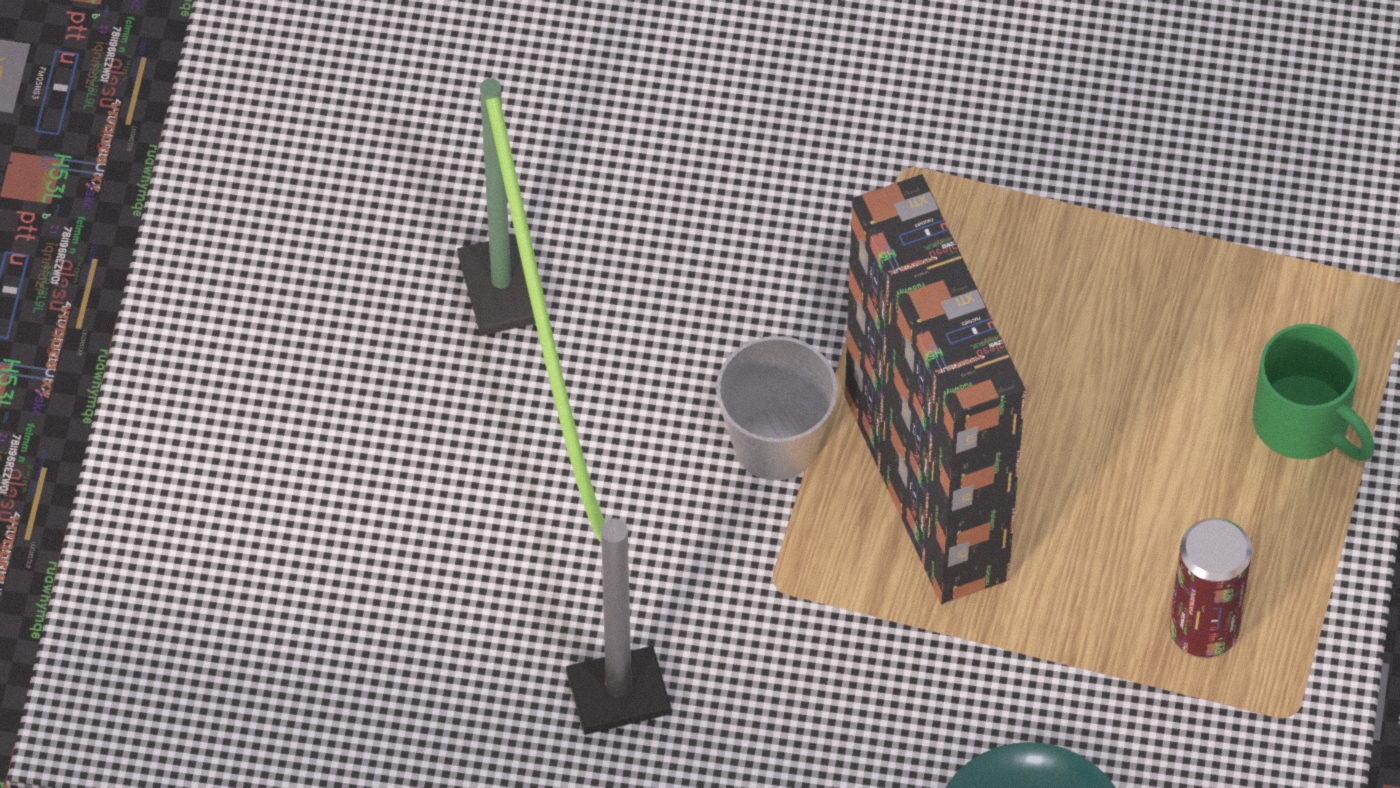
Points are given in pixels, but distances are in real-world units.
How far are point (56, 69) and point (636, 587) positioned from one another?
56.25 inches

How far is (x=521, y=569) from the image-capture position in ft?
15.86

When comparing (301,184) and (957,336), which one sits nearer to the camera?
(957,336)

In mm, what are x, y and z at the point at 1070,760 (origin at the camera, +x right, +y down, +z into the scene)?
(276, 273, 4738)

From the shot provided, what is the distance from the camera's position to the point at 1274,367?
192.32 inches

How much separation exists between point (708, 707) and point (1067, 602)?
0.940 feet

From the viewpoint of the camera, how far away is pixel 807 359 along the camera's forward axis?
4839 mm

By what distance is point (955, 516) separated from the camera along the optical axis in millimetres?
4700

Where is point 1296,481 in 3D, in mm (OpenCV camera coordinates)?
(458, 67, 4871)

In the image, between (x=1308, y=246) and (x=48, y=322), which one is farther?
(x=48, y=322)

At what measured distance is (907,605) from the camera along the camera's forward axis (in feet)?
15.81

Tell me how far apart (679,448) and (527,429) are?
0.388 feet

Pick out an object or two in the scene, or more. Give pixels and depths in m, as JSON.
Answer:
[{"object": "can", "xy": [1210, 587], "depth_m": 4.692}, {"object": "cup", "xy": [776, 404], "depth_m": 4.894}]

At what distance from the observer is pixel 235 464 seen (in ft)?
16.01

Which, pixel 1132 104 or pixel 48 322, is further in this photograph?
pixel 48 322

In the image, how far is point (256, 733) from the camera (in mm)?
4767

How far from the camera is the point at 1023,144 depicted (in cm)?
501.9

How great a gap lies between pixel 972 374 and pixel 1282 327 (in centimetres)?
44.7
